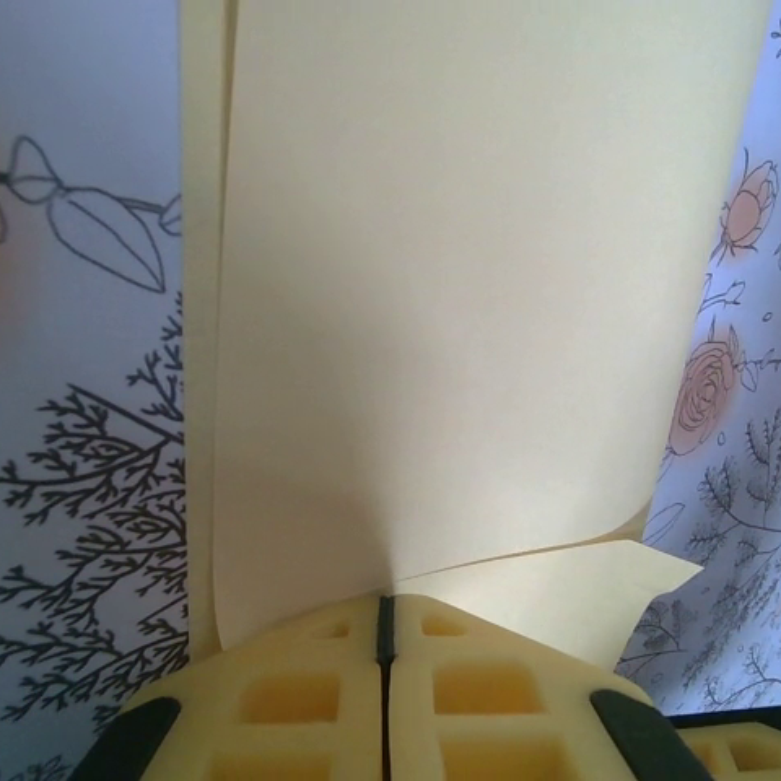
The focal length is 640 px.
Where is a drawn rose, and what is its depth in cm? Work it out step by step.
Pixel: (711, 373)
Edge pixels: (690, 451), (719, 341)
Span in the image = √((719 - 690)² + (451 - 341)²) = 114 px
Actual span ≈ 2.5 cm
Distance = focal length × actual span / span in the image = 640 × 2.5 / 114 = 14.0 cm
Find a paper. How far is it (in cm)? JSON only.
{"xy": [472, 202], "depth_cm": 8.0}
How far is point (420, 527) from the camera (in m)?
0.093
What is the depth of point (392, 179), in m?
0.072
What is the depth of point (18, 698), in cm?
6.4
